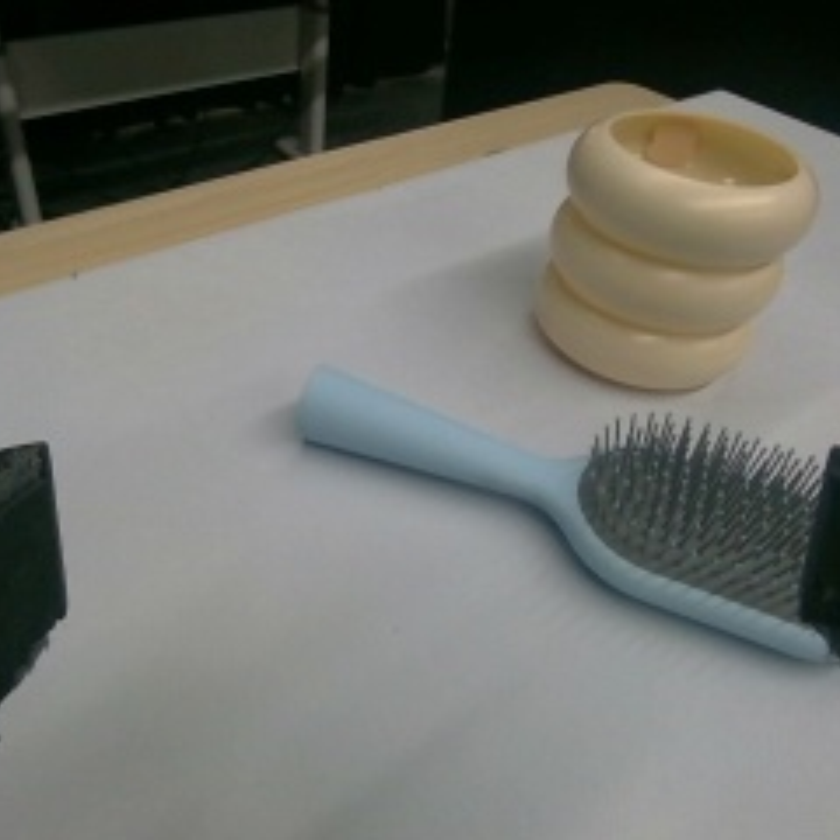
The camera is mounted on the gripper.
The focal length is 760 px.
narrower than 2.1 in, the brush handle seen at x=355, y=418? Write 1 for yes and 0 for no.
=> 1
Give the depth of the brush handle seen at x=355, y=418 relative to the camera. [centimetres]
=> roughly 29.5 cm
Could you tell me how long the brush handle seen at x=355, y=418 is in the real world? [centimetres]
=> roughly 10.0 cm
